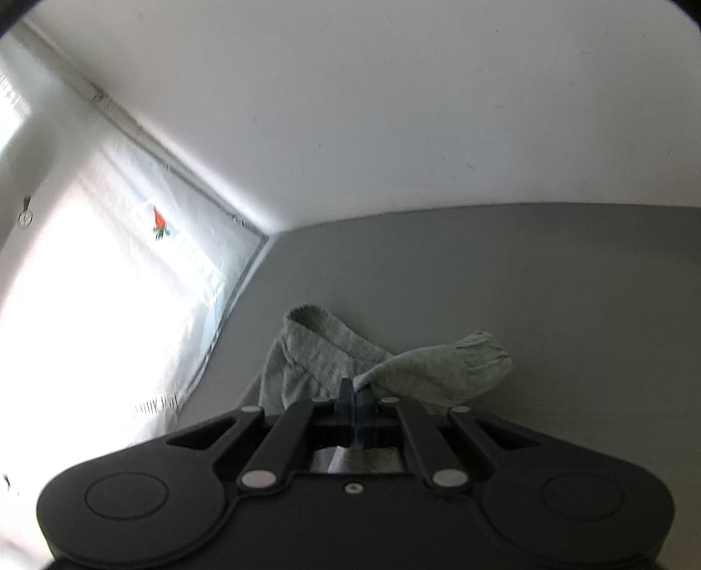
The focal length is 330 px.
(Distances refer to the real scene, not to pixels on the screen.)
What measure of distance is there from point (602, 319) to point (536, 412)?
8.9 centimetres

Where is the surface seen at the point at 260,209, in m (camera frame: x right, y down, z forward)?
(-0.176, -0.172, 0.549)

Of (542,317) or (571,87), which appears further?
(542,317)

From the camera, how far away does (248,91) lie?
1.011 ft

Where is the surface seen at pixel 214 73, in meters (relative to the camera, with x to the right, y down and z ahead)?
(-0.177, -0.284, 0.299)

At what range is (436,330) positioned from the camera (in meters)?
0.29

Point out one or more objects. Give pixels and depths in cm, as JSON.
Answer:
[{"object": "white wall", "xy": [394, 110], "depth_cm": 26.3}]

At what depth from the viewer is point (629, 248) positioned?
0.21 metres

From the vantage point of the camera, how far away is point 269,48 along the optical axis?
0.24 metres

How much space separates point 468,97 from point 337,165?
0.19 m

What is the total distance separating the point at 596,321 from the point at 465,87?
212 mm

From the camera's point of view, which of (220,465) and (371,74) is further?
(371,74)

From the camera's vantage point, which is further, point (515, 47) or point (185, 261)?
point (185, 261)

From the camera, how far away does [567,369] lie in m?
0.20

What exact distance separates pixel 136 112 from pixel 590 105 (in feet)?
2.06

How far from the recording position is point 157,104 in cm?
37.2

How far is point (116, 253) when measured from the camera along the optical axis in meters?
0.43

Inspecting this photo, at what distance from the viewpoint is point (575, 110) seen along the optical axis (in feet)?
0.58
